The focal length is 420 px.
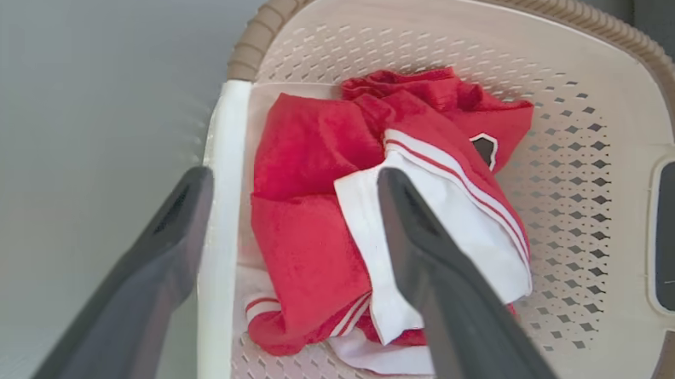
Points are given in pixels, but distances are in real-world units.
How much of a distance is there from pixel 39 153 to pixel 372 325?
224 millimetres

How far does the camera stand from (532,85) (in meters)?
0.281

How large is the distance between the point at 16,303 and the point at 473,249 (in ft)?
0.881

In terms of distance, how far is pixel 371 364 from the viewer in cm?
26.6

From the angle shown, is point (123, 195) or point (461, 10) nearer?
point (461, 10)

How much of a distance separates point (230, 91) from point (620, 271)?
0.891 ft

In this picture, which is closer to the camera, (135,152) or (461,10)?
(461,10)

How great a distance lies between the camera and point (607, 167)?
0.282m

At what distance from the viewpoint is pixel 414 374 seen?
26.7 centimetres

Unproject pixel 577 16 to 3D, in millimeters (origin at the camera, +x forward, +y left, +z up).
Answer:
(208, -115, 84)

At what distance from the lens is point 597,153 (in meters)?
0.284

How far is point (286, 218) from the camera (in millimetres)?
220

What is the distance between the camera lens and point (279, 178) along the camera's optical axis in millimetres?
229

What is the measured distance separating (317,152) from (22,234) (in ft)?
0.581

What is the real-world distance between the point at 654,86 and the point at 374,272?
0.617ft

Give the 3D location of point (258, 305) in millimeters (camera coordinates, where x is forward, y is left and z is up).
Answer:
(232, 44, -64)

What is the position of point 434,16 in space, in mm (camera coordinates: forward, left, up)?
(201, -46, 83)

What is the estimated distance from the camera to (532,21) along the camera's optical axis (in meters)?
0.215

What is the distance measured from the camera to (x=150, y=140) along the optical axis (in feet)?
0.816

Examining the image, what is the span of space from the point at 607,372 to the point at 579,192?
10.9 centimetres
